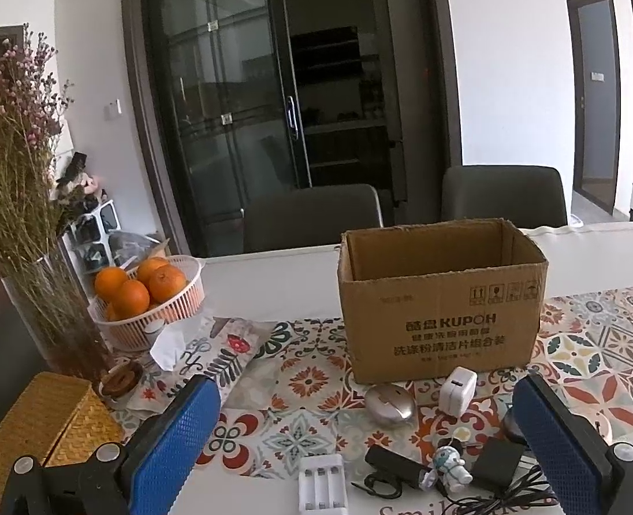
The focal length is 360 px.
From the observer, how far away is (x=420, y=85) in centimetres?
155.8

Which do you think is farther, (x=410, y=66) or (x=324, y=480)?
(x=410, y=66)

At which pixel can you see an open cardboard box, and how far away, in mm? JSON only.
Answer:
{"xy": [442, 300], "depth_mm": 355}

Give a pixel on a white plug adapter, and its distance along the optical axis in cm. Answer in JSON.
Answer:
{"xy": [457, 390], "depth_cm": 33.4}

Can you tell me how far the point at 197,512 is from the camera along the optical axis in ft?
0.962

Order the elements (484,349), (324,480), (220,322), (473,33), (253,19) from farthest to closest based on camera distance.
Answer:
(253,19)
(473,33)
(220,322)
(484,349)
(324,480)

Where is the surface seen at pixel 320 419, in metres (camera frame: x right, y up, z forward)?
(0.001, -0.191, 0.391)

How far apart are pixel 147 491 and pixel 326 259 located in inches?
28.49

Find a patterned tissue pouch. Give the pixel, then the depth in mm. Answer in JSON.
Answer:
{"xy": [209, 352], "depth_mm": 449}

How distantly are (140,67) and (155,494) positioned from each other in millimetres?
1997

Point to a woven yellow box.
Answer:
[41,438]

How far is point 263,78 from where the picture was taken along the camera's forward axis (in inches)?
61.06

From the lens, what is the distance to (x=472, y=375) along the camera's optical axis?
347mm

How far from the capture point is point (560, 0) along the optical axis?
3.361ft

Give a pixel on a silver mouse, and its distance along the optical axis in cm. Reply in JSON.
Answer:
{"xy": [390, 404], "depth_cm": 35.7}

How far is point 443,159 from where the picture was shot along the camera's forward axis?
1584 millimetres

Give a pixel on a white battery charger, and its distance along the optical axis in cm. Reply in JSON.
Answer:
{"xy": [321, 488], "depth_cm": 30.0}

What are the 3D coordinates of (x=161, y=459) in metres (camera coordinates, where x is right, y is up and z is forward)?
(-0.041, -0.049, 0.073)

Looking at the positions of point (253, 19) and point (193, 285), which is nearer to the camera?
point (193, 285)

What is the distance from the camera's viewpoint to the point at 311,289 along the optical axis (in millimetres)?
675

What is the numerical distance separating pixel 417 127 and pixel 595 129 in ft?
8.956

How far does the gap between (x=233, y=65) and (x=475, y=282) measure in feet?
5.430

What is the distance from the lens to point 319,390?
1.424 ft
